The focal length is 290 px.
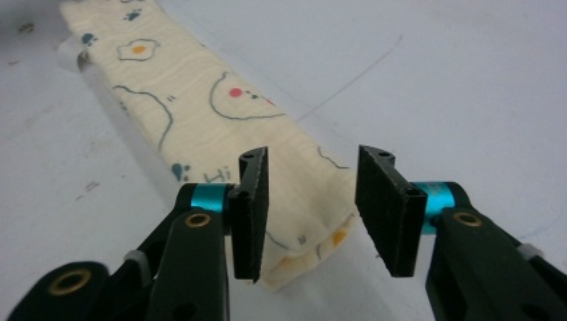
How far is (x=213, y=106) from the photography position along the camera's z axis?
174mm

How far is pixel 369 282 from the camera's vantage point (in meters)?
0.13

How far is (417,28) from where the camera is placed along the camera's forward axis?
0.21m

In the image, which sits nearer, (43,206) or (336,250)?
(336,250)

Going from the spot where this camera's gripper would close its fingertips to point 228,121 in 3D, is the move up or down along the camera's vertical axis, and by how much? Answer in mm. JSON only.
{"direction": "up", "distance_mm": 29}

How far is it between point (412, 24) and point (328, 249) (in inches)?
7.19

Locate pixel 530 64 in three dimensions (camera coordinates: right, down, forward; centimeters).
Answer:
(15.7, -6.0, 18.3)

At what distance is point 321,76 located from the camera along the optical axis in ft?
0.67

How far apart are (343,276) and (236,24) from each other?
0.22 m

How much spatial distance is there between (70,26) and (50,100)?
0.214 feet

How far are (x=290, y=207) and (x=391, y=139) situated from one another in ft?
0.25

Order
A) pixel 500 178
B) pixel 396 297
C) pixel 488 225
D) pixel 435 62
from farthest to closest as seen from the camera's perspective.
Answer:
pixel 435 62
pixel 500 178
pixel 396 297
pixel 488 225

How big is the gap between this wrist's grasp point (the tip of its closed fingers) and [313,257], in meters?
0.04

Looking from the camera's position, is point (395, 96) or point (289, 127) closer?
point (289, 127)

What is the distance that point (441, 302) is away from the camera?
64mm

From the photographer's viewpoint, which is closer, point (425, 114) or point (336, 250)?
point (336, 250)

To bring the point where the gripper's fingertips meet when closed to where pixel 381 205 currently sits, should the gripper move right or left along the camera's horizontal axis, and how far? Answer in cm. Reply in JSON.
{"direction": "right", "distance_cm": 1.8}

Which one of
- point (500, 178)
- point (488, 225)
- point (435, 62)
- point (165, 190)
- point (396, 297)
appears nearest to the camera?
point (488, 225)

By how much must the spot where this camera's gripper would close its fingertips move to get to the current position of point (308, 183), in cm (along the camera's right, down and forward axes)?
(0.3, 0.5, 2.7)

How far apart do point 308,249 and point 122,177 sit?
13.0cm

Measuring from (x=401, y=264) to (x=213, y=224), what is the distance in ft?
0.15

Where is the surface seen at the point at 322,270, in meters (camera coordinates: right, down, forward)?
(0.019, 0.053, 0.138)

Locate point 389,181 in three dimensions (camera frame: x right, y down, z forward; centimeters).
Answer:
(2.8, 0.6, 7.7)

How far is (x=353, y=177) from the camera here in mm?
139

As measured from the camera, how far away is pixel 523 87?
6.88 inches

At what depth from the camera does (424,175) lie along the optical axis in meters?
0.15

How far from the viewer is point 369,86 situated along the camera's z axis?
193 millimetres
